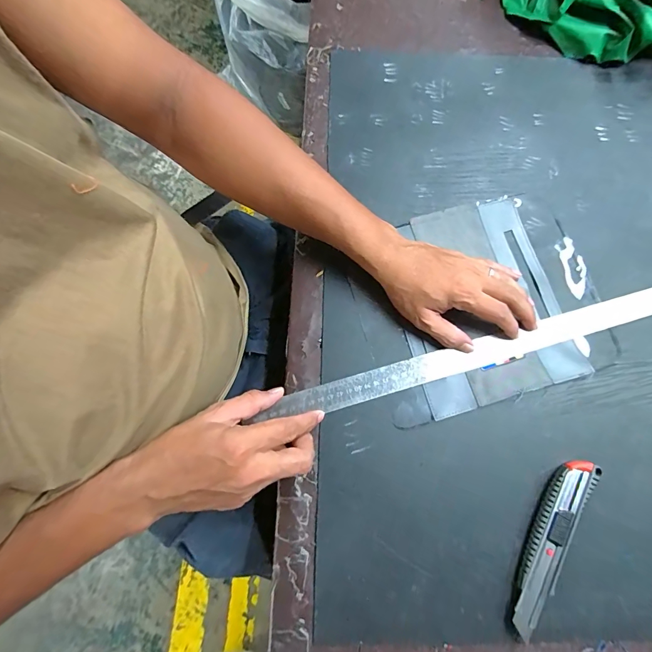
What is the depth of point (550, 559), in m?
0.325
